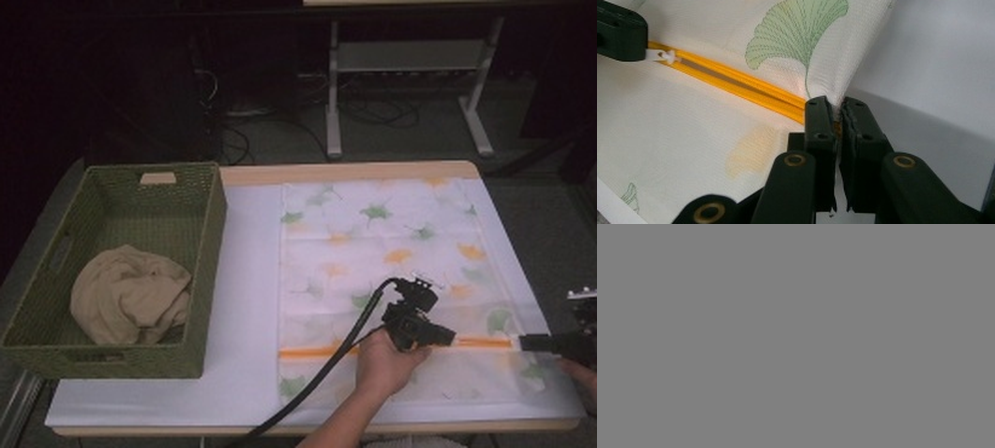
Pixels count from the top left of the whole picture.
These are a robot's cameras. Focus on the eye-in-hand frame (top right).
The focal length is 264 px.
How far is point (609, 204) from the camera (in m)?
0.16
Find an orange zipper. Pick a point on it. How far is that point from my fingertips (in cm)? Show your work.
Where the fingertips would meet: pixel (827, 113), depth ≈ 11.2 cm
Orange zipper: pixel (734, 81), depth ≈ 14.6 cm
Ahead = object depth − fingertip depth = 14.6 − 11.2 = 3.4 cm
Right of the fingertips ≈ -4.9 cm
Down from the fingertips ≈ -1.6 cm
Distance = √(ahead² + right² + down²) = √(3.4² + (-4.9)² + (-1.6)²) = 6.2 cm
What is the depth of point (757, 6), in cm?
15.2
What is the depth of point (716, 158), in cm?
13.7
